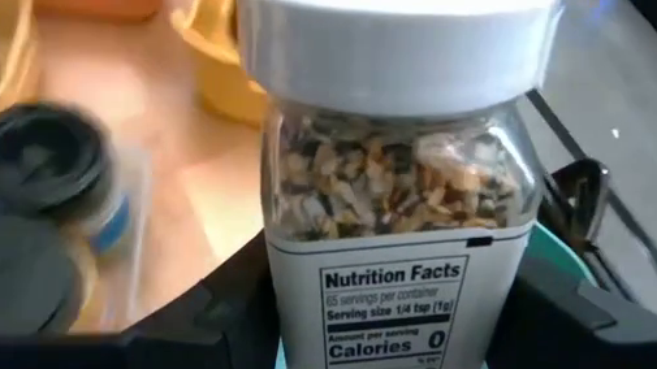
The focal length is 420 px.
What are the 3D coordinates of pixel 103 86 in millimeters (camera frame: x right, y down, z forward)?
(-153, -67, 286)

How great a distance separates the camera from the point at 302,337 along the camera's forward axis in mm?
76

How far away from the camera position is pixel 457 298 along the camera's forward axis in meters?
0.071

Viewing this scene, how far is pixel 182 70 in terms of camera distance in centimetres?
31.0

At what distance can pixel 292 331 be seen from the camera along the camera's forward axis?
0.077 meters

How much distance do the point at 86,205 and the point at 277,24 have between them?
139 mm

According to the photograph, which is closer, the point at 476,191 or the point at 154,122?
the point at 476,191

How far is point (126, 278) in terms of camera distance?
0.801 ft

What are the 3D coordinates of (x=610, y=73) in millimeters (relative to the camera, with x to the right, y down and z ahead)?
(1307, -515, 1947)

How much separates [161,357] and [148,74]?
0.295 m

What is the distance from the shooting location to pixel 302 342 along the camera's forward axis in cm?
7.7

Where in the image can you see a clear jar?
[401,192]

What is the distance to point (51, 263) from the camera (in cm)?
13.8

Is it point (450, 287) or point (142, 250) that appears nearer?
point (450, 287)

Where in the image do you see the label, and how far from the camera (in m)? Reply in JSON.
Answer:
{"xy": [388, 322], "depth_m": 0.073}

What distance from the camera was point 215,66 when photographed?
23.9cm

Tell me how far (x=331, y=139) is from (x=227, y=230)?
0.226 metres

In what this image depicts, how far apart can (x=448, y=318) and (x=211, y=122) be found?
10.13 inches
